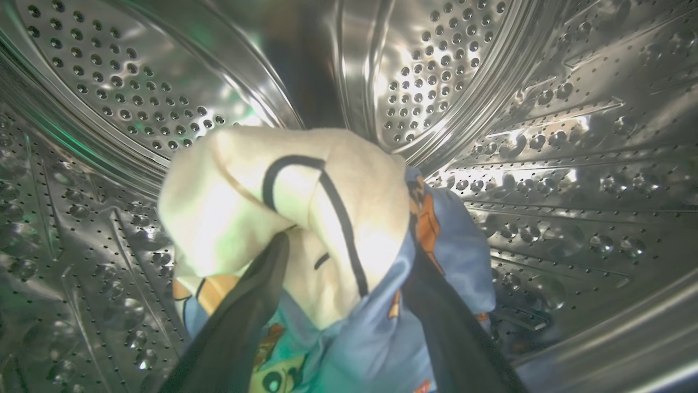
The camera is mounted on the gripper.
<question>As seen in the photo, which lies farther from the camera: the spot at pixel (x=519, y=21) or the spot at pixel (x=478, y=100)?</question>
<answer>Of the spot at pixel (x=519, y=21) and the spot at pixel (x=478, y=100), the camera is farther from the spot at pixel (x=478, y=100).</answer>
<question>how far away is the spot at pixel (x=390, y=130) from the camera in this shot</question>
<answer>From the viewpoint of this photo, the spot at pixel (x=390, y=130) is 28 centimeters away.</answer>
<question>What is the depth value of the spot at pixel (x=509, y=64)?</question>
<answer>The spot at pixel (x=509, y=64) sits 24 centimeters from the camera.</answer>
